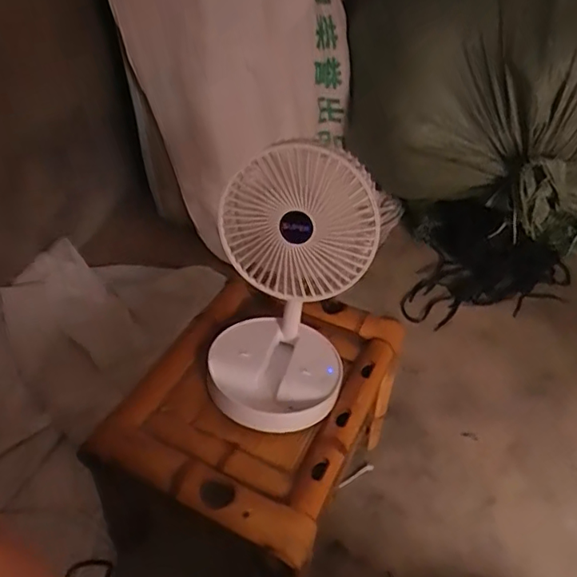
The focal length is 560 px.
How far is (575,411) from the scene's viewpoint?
100.9 cm

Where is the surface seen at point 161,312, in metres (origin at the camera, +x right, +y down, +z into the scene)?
(-0.269, 0.052, 1.194)

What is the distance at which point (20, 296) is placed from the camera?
3.272ft

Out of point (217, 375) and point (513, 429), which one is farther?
point (513, 429)

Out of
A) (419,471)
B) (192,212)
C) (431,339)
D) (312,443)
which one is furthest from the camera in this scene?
(192,212)

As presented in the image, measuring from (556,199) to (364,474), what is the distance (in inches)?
24.32

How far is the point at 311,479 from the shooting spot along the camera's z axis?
597 mm

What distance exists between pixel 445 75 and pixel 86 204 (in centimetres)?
77.9

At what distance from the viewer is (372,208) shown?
1.765ft

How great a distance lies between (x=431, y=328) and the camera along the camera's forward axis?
3.796 feet

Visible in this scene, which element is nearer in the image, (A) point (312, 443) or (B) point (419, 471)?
(A) point (312, 443)

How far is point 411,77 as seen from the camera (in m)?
1.075

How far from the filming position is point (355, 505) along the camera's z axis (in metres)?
0.844

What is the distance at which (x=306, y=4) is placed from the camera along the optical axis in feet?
3.425

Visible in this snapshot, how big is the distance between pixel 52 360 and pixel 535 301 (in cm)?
98.2

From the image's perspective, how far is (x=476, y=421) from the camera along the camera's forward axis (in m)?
0.979

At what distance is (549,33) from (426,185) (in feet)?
1.081

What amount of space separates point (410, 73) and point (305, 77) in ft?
0.691

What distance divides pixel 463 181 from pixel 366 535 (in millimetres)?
680

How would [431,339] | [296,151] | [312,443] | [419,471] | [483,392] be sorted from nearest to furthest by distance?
[296,151] < [312,443] < [419,471] < [483,392] < [431,339]

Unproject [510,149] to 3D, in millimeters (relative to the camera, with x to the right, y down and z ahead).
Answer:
(415, -261, 1052)

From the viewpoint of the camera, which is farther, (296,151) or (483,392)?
(483,392)

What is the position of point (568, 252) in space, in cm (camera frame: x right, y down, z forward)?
(68.3, -8.9, 137.0)
